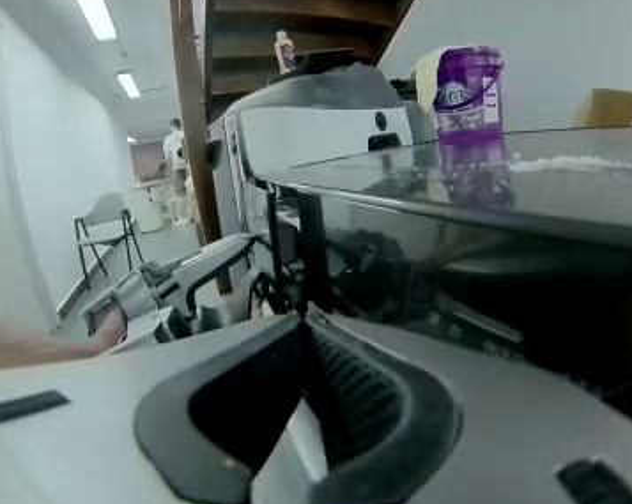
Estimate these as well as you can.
Let me know the depth of the purple bottle at (471, 96). 39.1 cm
Estimate the camera's range to the spot at pixel (80, 64). 202.2 cm
For the spot at pixel (165, 206) and the spot at pixel (218, 172), how much farther from the camera is the first? 294.5 cm
The spot at pixel (165, 206) from the purple bottle at (471, 96), distance? 437.5 cm
what depth is the spot at pixel (478, 106) at 39.7 cm
I'd like to know the distance between the spot at pixel (411, 27) and the spot at pixel (101, 2). 225.5 cm
Estimate the camera's range to the spot at pixel (101, 2). 105.0 cm
Let me check the distance from the spot at pixel (80, 64) to the spot at pixel (218, 172). 331.5 cm
